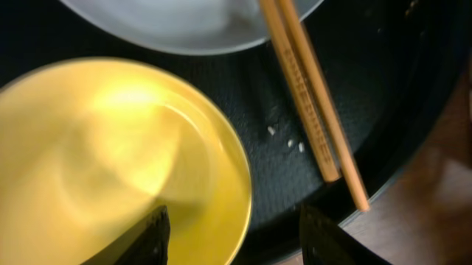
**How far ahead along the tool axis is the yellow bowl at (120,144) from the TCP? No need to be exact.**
About 2in.

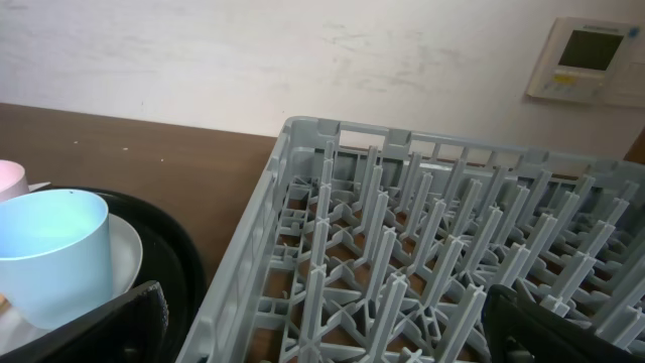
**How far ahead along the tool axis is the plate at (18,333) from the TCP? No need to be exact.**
About 4in.

